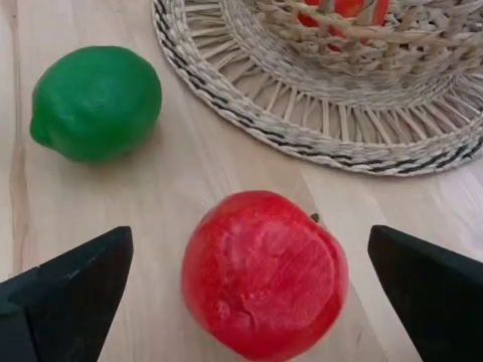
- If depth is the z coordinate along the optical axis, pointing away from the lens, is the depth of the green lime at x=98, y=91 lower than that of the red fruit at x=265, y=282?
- No
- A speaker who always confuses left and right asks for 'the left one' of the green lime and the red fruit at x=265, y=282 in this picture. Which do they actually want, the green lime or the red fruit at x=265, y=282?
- The red fruit
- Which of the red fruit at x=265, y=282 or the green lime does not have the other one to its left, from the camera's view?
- The green lime
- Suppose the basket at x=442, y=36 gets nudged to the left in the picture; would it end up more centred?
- Yes
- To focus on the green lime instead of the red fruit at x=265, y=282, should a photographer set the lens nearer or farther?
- Farther
